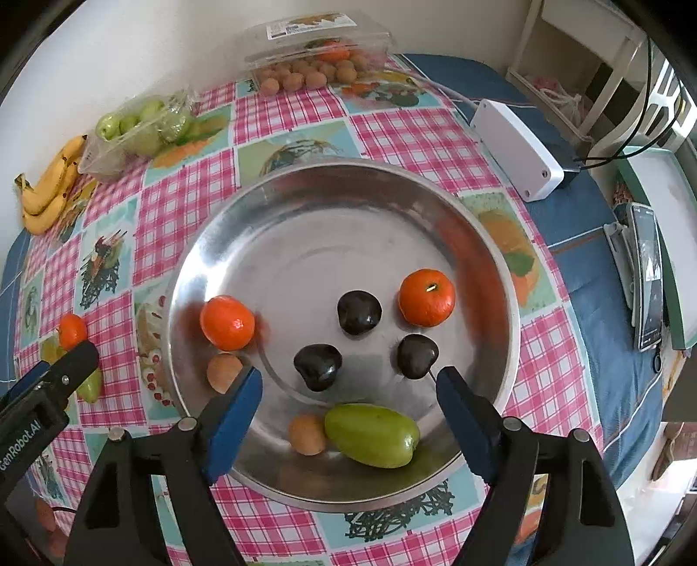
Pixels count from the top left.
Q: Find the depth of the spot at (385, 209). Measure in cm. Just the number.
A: 19.0
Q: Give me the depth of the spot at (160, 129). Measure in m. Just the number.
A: 0.200
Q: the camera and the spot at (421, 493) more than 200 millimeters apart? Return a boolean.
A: False
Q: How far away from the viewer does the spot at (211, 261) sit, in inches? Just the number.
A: 6.8
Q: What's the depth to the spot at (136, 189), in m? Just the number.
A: 0.218
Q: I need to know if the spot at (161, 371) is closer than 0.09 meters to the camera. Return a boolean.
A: False
